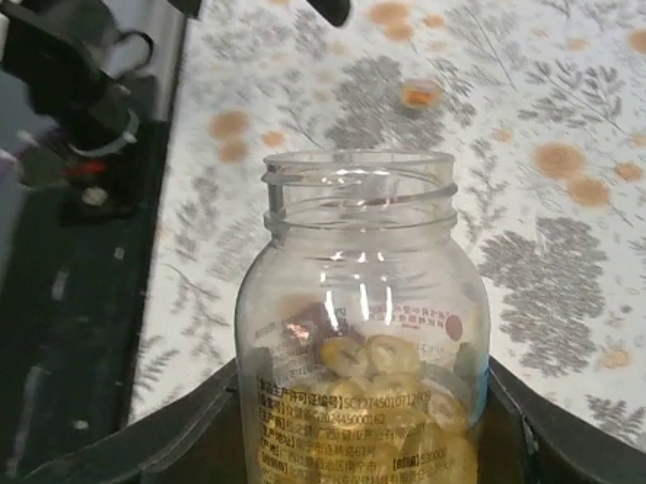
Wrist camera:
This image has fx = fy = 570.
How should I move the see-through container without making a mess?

Keep it upright and grip it gently but firmly, since its top is open.

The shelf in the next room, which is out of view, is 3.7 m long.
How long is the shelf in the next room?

3.7 m long

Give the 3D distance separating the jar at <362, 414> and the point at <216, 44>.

approximately 24.6 in

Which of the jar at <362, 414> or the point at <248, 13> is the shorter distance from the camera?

the jar at <362, 414>

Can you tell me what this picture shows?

An open, clear container with yellowish pieces inside and Chinese text on its label is held between dark gripper fingers, with a white surface patterned with grey plants and orange spots behind it.

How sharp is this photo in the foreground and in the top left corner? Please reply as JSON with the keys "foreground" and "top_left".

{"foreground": "fairly sharp", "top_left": "blurry"}

